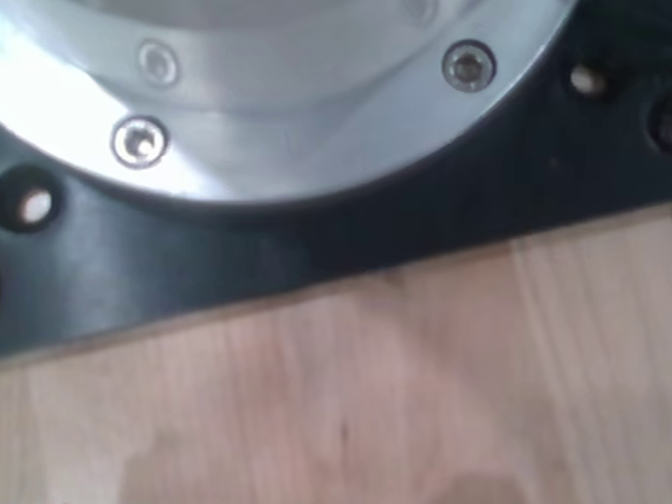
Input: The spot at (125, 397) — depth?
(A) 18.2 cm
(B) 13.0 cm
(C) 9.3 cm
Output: A
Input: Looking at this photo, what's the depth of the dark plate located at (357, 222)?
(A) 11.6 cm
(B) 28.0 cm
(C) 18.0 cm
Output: C
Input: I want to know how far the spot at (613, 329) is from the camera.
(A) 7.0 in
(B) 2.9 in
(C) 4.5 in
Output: A
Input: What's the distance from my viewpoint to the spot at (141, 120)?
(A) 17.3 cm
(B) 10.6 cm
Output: A
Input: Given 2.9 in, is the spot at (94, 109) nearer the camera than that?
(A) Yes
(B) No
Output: B
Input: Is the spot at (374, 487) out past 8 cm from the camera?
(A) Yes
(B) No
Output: A
